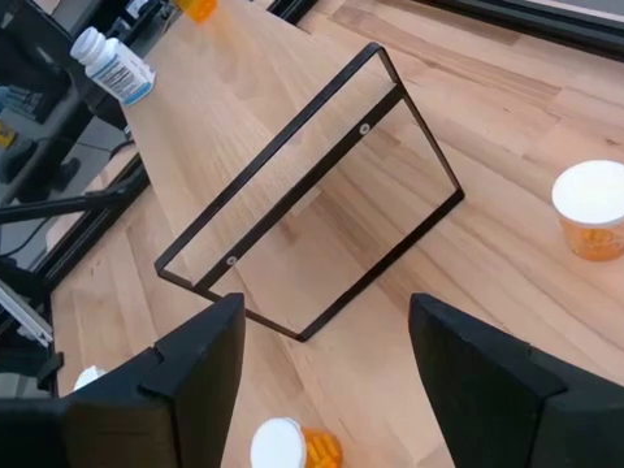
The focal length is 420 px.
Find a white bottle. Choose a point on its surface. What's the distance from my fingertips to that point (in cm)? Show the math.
Where the fingertips would meet: pixel (332, 309), depth ≈ 10.9 cm
White bottle: pixel (120, 72), depth ≈ 48.6 cm
Forward = object depth - fingertip depth = 48.6 - 10.9 = 37.7 cm
Right of the fingertips ≈ -20.9 cm
Down from the fingertips ≈ -20.9 cm
Total distance = sqrt(forward^2 + right^2 + down^2) = sqrt(37.7^2 + (-20.9)^2 + (-20.9)^2) = 47.9 cm
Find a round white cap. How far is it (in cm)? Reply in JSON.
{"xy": [597, 189], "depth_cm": 25.5}
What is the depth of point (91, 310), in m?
0.652
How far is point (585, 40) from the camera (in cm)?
36.5
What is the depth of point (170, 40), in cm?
54.1
